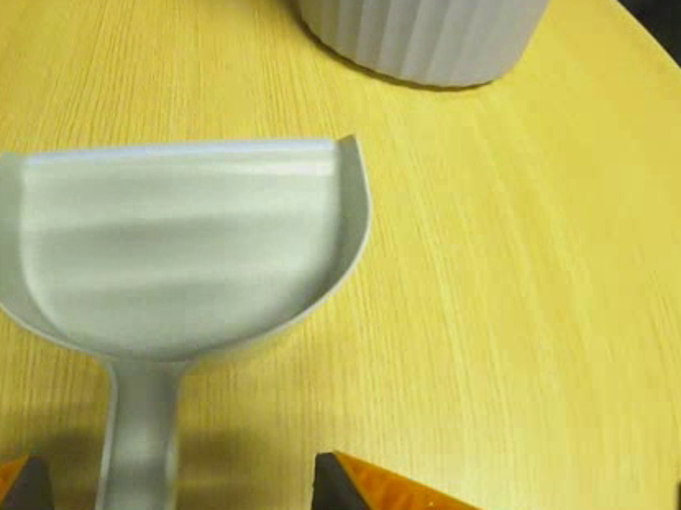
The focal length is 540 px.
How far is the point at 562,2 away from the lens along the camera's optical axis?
485 mm

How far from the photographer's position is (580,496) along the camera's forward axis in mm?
246

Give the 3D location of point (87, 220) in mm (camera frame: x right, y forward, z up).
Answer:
(-140, 269, 22)

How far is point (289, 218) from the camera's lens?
0.290m

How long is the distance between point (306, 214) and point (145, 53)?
0.674ft

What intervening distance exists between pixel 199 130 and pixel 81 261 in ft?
0.419

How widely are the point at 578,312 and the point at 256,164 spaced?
0.221 meters

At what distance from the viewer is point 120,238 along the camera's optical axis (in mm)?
268

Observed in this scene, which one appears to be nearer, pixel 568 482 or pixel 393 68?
pixel 568 482

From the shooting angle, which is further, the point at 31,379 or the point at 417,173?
the point at 417,173

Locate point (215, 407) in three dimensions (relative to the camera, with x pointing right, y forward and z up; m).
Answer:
(-0.056, 0.238, -0.084)

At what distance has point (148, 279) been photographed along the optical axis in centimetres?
26.1

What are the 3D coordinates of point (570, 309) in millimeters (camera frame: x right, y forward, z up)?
(144, 301, -37)

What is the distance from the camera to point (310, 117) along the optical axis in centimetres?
34.3

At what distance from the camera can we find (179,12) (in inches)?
15.27

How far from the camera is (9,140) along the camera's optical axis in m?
0.296

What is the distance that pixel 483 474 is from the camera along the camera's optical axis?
24.5 cm

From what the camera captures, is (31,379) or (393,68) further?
(393,68)

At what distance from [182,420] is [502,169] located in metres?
0.267

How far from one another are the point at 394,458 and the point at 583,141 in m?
0.295

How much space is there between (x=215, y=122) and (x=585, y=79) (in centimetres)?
33.2
